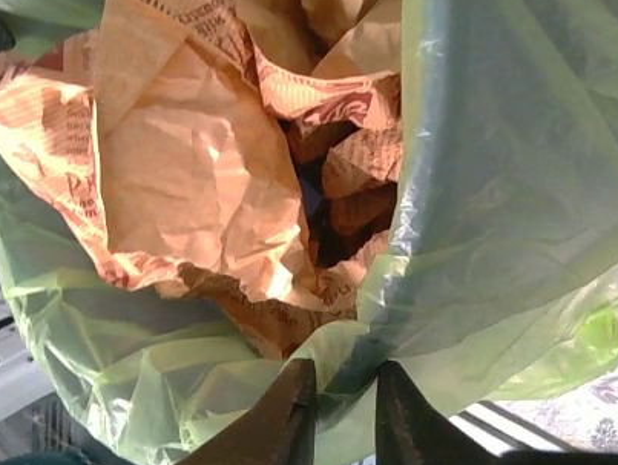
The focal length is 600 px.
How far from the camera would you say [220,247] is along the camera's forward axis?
19.3cm

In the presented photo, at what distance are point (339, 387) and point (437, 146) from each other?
0.06 m

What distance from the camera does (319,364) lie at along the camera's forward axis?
0.14 metres

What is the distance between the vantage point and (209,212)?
0.19 meters

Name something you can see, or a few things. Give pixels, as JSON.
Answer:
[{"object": "bag", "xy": [554, 149]}]

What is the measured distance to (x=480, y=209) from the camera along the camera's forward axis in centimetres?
13.2

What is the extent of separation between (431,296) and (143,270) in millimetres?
108

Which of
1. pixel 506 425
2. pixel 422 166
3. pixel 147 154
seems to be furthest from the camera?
pixel 506 425

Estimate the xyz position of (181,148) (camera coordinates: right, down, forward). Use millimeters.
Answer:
(-39, -25, 189)

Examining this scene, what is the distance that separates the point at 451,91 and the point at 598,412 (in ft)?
1.04

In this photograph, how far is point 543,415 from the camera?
15.04 inches

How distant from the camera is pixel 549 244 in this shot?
0.492 feet

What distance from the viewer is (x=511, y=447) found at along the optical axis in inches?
15.72

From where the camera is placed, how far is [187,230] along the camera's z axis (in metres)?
0.19

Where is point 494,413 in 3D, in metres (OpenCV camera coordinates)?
(0.132, 0.129, 0.407)

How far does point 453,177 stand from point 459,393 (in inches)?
3.01

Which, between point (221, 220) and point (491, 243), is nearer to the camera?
point (491, 243)

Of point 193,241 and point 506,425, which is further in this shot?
point 506,425
